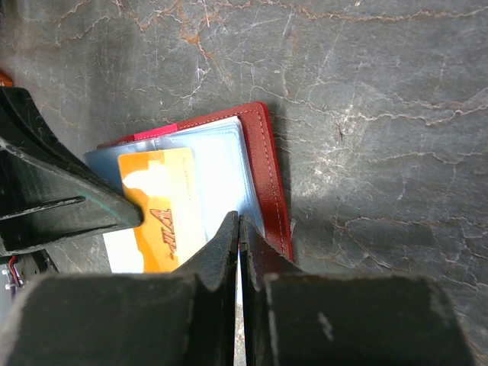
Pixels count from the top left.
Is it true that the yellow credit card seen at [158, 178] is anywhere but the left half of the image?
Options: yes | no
no
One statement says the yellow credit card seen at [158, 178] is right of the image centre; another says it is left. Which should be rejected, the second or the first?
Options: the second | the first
the first
